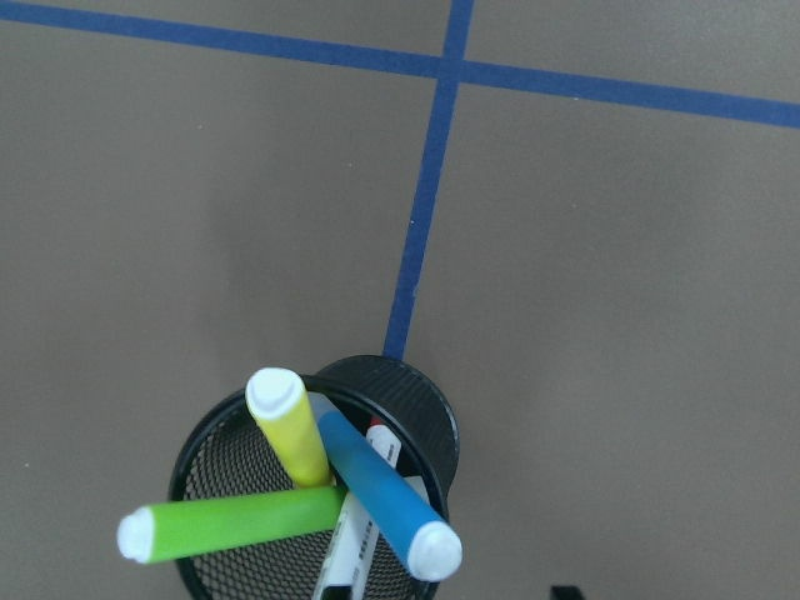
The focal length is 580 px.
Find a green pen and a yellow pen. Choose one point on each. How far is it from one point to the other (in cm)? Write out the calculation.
Green pen: at (190, 528), depth: about 15.6 cm
Yellow pen: at (279, 406), depth: about 15.6 cm
Gap in the image plane: about 4.1 cm
Depth gap = 15.6 - 15.6 = 0.0 cm
Straight-line distance = sqrt(gap in the image plane^2 + depth gap^2) = sqrt(4.1^2 + 0.0^2) = 4.1 cm
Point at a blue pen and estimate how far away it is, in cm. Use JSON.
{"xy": [426, 544], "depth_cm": 14.9}
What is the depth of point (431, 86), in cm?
26.6
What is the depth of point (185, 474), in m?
0.187
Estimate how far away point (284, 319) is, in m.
0.280
